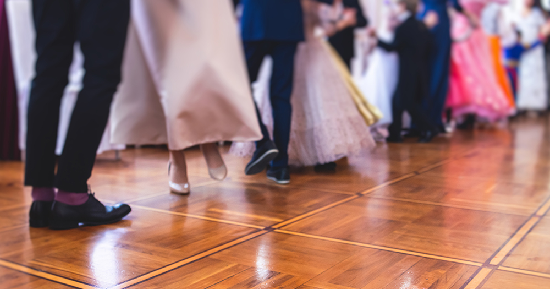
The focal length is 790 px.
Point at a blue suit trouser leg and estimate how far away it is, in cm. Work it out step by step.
Position in the image: (282, 98)
Opposite edges: (280, 167), (284, 42)
Size in pixels = √((284 - 280)² + (167 - 42)²) = 125 px
Real size ≈ 56.5 cm
Depth = focal length × real size / size in pixels = 790 × 56.5 / 125 = 357.1 cm
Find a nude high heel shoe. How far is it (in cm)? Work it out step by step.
Position in the image: (217, 170)
Opposite edges: (201, 145), (223, 180)
Size in pixels = √((223 - 201)² + (180 - 145)²) = 41 px
Real size ≈ 17.1 cm
Depth = focal length × real size / size in pixels = 790 × 17.1 / 41 = 329.5 cm
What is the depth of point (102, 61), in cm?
267.5
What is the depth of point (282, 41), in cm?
347.6
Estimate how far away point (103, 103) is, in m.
2.686
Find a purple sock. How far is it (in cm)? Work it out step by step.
Position in the image: (71, 197)
Opposite edges: (55, 196), (87, 199)
Size in pixels = √((87 - 55)² + (199 - 196)²) = 32 px
Real size ≈ 10.9 cm
Depth = focal length × real size / size in pixels = 790 × 10.9 / 32 = 269.1 cm
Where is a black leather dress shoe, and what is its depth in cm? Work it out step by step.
Position in the image: (86, 213)
Opposite edges: (49, 217), (131, 209)
Size in pixels = √((131 - 49)² + (217 - 209)²) = 82 px
Real size ≈ 28.2 cm
Depth = focal length × real size / size in pixels = 790 × 28.2 / 82 = 271.7 cm
